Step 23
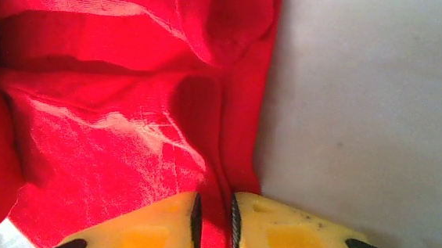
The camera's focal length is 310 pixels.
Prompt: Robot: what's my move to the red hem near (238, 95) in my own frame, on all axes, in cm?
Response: right 0.6 centimetres; up 3.5 centimetres; forward 0.7 centimetres

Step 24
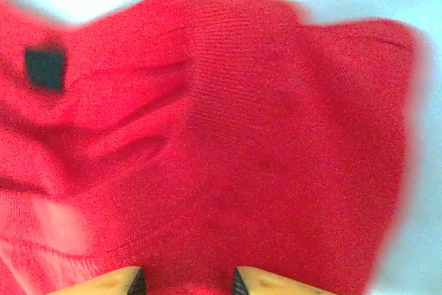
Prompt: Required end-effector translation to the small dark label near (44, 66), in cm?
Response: left 5.4 centimetres; up 5.4 centimetres; forward 5.3 centimetres

